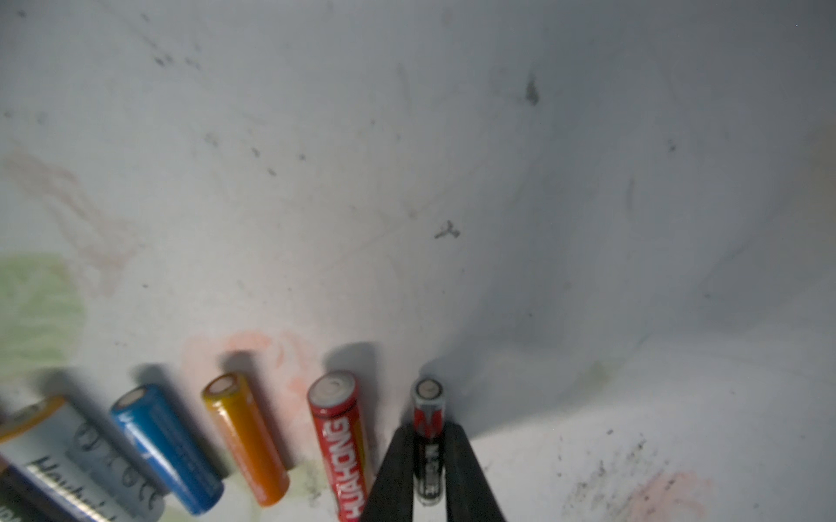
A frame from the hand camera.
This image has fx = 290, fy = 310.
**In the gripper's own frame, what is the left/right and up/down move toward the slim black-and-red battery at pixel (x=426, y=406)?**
0.1 centimeters to the right / 2.0 centimeters up.

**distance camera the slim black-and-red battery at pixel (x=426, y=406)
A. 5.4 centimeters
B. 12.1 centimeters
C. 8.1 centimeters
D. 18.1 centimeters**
C. 8.1 centimeters

